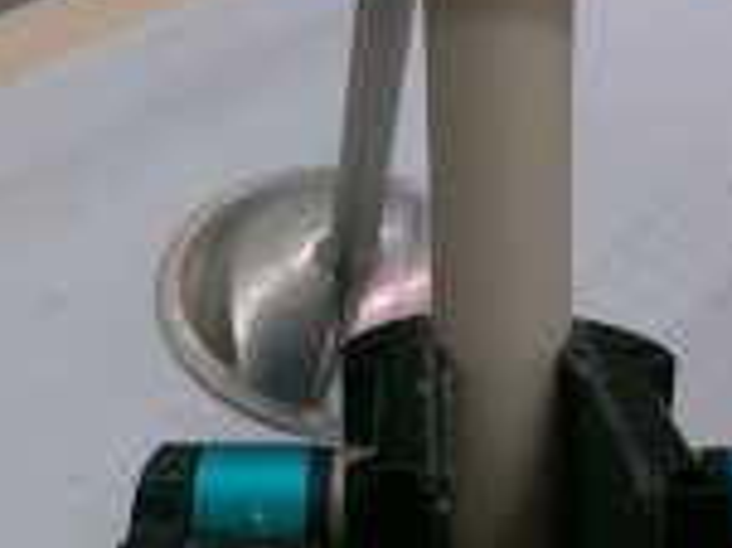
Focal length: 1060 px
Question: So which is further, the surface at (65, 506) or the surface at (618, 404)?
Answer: surface at (65, 506)

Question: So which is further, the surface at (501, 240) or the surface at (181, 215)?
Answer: surface at (181, 215)

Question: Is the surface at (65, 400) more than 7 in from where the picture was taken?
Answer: yes

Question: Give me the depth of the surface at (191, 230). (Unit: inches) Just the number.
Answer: 17.2

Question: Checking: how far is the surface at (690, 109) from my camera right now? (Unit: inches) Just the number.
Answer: 21.5

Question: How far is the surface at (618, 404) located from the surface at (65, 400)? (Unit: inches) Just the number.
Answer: 12.4

